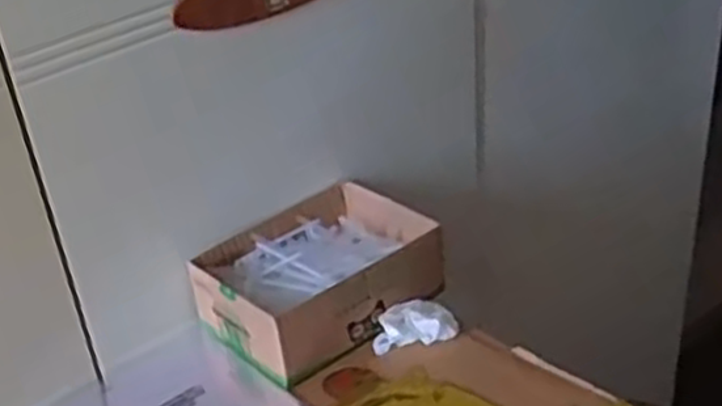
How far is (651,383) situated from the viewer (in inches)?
63.17

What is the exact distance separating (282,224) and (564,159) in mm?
777

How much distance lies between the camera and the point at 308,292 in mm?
747

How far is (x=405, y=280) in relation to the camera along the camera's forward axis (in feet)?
2.51

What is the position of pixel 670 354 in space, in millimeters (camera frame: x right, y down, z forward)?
(519, 256, 1574)

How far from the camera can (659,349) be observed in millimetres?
1566

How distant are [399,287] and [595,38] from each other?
77.1 cm

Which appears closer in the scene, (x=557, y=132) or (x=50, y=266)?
(x=50, y=266)

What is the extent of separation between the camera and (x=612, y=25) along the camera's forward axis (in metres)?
1.38

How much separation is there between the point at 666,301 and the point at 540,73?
1.422ft

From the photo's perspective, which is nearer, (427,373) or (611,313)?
(427,373)

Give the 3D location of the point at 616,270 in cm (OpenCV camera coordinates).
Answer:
(42.2, 11.2, 154.3)

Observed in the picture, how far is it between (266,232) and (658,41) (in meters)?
0.78

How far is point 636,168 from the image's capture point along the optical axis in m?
1.46

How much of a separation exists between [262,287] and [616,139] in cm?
85.9

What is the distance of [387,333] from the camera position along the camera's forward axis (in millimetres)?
749

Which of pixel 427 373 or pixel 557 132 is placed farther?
pixel 557 132

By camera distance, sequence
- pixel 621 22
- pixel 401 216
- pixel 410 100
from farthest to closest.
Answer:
pixel 621 22 > pixel 410 100 > pixel 401 216

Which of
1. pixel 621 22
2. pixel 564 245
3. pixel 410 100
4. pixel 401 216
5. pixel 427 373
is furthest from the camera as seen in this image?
pixel 564 245

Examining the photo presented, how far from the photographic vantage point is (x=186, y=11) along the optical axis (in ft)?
2.26

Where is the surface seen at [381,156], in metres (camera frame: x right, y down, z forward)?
(0.022, -0.052, 1.005)

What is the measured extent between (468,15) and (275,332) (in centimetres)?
39.9

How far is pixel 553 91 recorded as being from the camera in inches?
57.20
